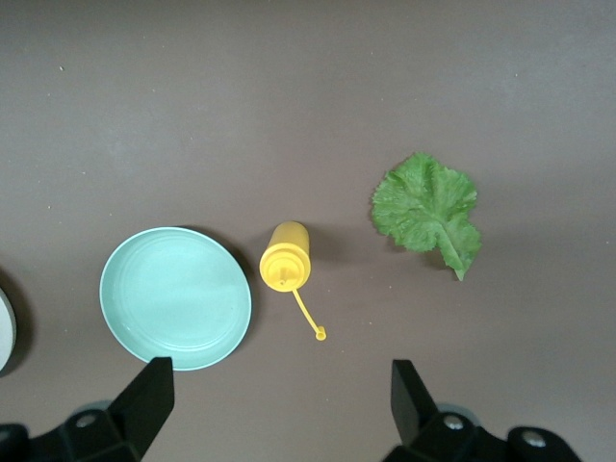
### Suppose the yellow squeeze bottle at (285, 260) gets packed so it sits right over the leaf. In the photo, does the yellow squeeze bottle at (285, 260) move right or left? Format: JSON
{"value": "right"}

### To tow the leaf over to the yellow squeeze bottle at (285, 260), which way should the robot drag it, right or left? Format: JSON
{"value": "left"}

